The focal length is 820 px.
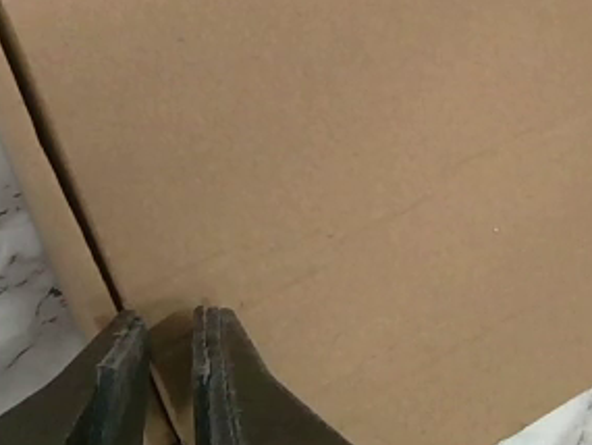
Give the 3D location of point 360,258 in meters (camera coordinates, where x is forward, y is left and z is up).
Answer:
(0.165, -0.012, -0.007)

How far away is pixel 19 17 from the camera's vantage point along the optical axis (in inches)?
5.44

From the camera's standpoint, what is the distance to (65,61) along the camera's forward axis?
0.464ft

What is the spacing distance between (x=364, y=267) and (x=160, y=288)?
42 millimetres

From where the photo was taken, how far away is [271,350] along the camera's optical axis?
0.517ft

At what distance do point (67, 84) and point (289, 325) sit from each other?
62 millimetres

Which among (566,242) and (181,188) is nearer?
(181,188)

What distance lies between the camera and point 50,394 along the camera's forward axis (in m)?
0.098

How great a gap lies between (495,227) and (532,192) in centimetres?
1.2

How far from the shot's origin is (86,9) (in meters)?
0.143

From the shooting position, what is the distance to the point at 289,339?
0.159 metres

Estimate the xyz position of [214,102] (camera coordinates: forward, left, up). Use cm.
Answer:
(15.3, 1.6, 2.2)

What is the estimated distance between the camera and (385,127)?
0.168 m

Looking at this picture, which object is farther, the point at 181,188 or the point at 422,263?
the point at 422,263

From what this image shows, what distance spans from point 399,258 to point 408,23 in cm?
4.8

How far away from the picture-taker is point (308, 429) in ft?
0.295

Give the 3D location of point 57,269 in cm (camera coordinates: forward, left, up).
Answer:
(15.3, 4.6, -0.9)

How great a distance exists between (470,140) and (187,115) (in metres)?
0.061

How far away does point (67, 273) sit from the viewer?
5.79 inches
